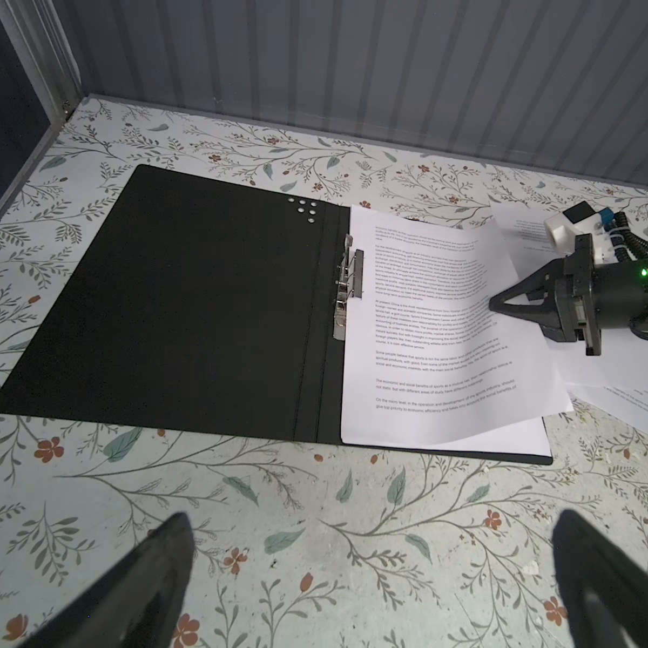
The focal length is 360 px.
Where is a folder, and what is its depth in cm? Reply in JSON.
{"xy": [189, 314], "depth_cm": 36.0}
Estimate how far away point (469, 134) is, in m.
0.648
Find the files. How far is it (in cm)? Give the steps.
Position in the image: (432, 346)
Opposite edges: (346, 325), (541, 336)
Size in the image = √((541 − 346)² + (336 − 325)²) = 195 px
Real size ≈ 20.3 cm
Distance = focal length × real size ÷ size in the image = 360 × 20.3 ÷ 195 = 37.5 cm
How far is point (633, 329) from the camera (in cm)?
31.6
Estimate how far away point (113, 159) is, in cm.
45.5
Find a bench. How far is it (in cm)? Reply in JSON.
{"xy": [359, 533], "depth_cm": 29.3}
